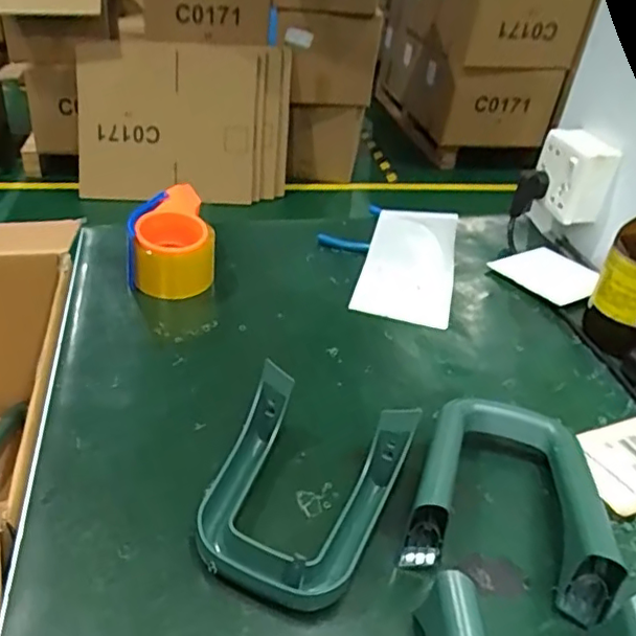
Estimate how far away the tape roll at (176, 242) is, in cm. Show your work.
Edges: (175, 184), (175, 300)
Physical size: about 13.3 cm
Size in pixels = 300 - 184 = 116 px
Focal length: about 610 px
Depth = focal length * physical size / size in pixels = 610 * 13.3 / 116 = 69.9 cm
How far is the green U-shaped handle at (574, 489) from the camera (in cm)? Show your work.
Edges: (413, 502), (627, 572)
Physical size: about 16.2 cm
Size in pixels = sqrt((627 - 413)^2 + (572 - 502)^2) = 225 px
Depth = focal length * physical size / size in pixels = 610 * 16.2 / 225 = 43.9 cm
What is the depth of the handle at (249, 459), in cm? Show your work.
Edges: (390, 410), (298, 612)
Physical size: about 15.9 cm
Size in pixels = sqrt((390 - 298)^2 + (612 - 410)^2) = 222 px
Depth = focal length * physical size / size in pixels = 610 * 15.9 / 222 = 43.7 cm
